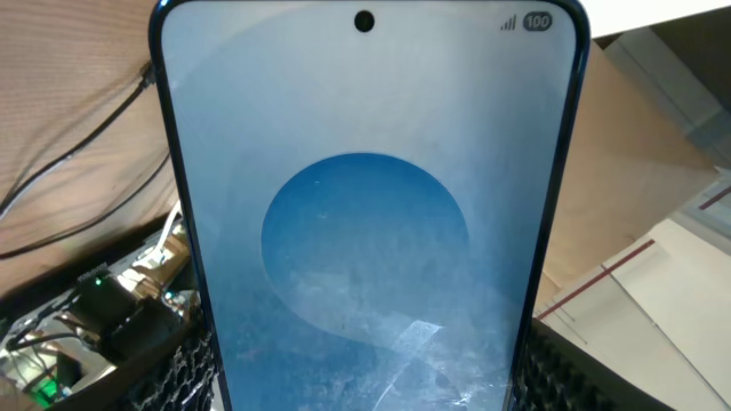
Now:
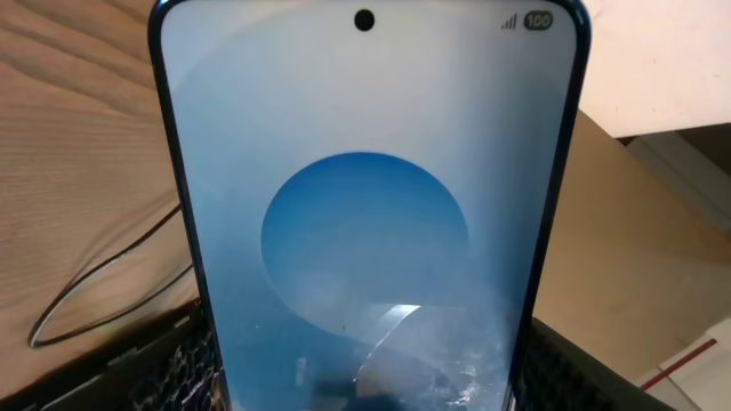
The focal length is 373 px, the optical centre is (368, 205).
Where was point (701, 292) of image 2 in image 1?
[654, 192]
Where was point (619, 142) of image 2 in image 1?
[597, 42]
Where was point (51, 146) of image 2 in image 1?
out of view
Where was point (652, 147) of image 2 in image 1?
[628, 49]
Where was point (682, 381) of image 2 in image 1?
[622, 276]
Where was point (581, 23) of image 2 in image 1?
on the gripper
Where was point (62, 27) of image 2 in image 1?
out of view
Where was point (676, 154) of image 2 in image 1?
[650, 56]
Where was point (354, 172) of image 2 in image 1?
moved
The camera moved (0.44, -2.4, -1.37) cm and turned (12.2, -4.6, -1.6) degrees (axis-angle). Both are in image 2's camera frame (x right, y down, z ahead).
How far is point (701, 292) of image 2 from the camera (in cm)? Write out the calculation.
Same point in image 1: (654, 192)
Lens distortion: small
With the camera's turn undone = (654, 192) rotated by (-12.2, 4.6, 1.6) degrees = (710, 283)
Disparity in x = 710 - 701 = 9 px, too small to triangulate
Estimated depth ~ 76.4 cm
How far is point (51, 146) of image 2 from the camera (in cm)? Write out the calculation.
Same point in image 1: out of view, so can't triangulate
Estimated depth ~ 19.7 cm
